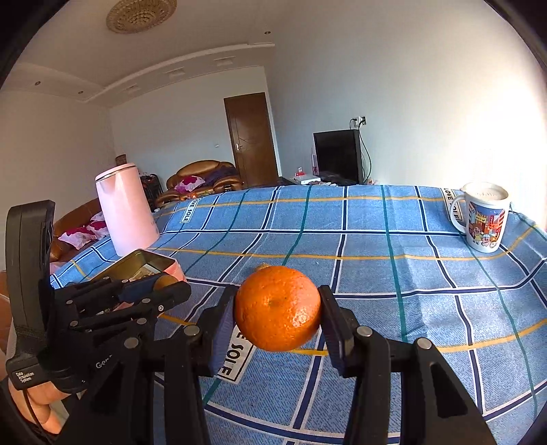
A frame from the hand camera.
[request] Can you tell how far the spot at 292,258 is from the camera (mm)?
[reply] 309 millimeters
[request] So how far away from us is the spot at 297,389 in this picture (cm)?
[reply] 13.4 centimeters
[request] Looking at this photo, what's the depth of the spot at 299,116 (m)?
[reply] 2.618 meters
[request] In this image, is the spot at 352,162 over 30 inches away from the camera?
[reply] yes
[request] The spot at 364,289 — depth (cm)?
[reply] 22.4 centimeters
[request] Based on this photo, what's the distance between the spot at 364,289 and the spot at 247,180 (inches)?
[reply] 173.3 inches
